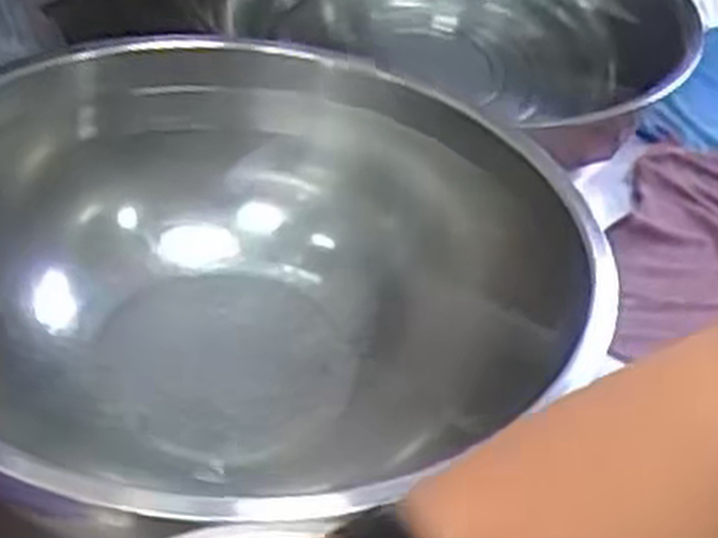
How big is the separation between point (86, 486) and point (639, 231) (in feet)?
1.821

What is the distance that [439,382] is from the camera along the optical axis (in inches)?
22.18

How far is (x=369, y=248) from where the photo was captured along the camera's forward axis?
0.639 meters

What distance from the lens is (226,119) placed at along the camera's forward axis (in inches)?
29.47

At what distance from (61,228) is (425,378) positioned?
0.724 ft

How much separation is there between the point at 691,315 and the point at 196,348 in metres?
0.380

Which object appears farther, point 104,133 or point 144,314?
point 104,133

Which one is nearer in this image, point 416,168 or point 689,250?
point 416,168

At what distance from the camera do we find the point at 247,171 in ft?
2.291

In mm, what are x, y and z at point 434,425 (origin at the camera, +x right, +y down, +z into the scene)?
(38, 78, 562)

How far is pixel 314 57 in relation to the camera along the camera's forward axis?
0.742m

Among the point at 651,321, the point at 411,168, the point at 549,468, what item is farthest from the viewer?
the point at 651,321

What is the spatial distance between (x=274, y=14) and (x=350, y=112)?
0.782 ft

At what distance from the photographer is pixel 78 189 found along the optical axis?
64.8 cm

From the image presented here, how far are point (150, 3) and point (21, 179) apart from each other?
61.9 cm

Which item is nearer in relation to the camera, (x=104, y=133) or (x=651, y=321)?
(x=104, y=133)

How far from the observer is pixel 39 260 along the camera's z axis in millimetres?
605

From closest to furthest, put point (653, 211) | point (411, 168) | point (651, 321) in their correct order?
1. point (411, 168)
2. point (651, 321)
3. point (653, 211)

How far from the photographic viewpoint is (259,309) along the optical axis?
64.4 centimetres

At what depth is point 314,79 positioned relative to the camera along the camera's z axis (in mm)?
743

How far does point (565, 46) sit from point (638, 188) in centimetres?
12.8

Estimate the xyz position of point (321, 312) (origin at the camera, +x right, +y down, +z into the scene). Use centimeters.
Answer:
(-2.1, 2.5, 63.8)

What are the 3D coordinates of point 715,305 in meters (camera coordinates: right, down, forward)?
(0.257, 0.027, 0.831)
